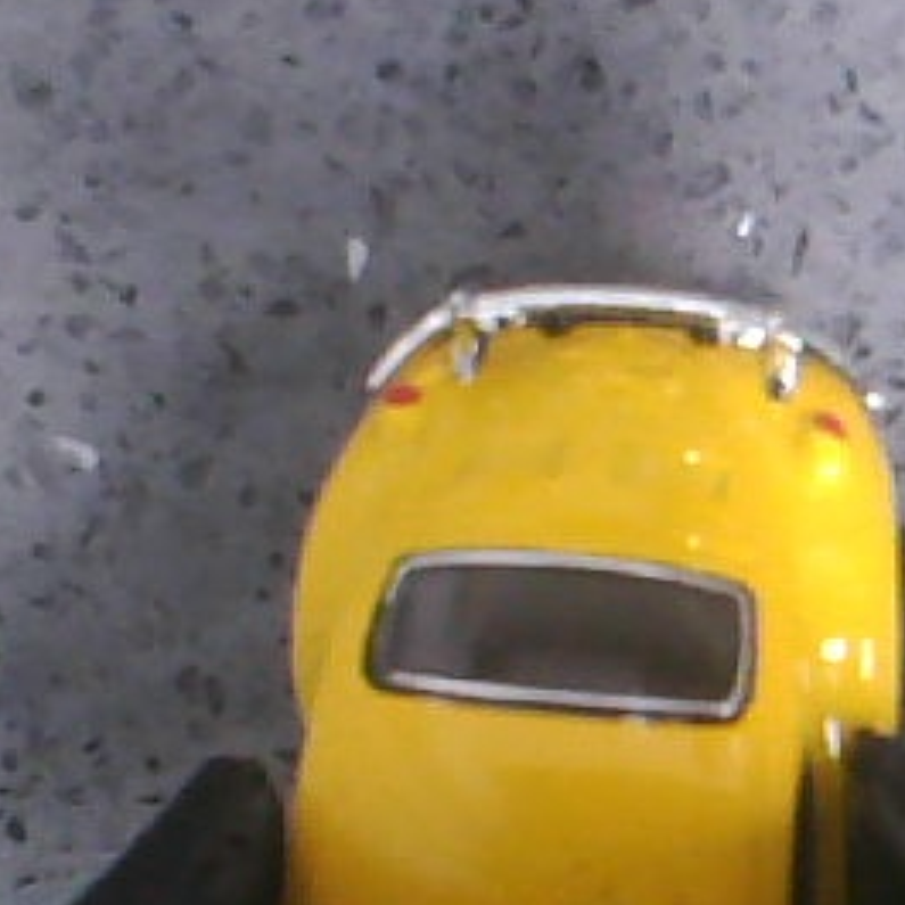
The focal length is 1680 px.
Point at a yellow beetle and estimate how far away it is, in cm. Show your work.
Location: (599, 640)
Endpoints: (291, 823), (840, 851)
Span in the image = √((840 - 291)² + (851 - 823)²) = 550 px
Physical span ≈ 3.6 cm
Depth = focal length · physical span / span in the image = 1680 · 3.6 / 550 = 11.0 cm
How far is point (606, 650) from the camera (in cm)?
10.5
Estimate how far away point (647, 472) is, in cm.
11.3
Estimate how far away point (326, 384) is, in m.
0.146
